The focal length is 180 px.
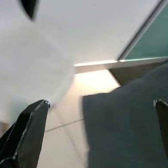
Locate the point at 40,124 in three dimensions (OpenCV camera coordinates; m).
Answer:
(-0.023, 0.021, 0.095)

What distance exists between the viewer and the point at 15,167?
2.68 inches

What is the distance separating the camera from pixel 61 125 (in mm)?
966

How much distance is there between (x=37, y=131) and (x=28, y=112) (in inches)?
0.49

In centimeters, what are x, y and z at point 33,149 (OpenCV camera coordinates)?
(-2.4, 3.1, 8.5)

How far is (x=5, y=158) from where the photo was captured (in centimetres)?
6.5

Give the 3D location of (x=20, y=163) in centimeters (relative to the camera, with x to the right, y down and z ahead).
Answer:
(-2.5, 3.1, 7.0)

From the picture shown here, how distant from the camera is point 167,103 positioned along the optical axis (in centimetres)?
10.1

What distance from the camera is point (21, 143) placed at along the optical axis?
73 millimetres

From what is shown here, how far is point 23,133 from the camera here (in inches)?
2.98

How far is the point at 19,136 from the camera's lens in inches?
2.95

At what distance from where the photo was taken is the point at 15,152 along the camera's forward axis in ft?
0.222

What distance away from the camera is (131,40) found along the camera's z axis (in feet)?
4.396

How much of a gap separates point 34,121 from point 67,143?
2.852 ft
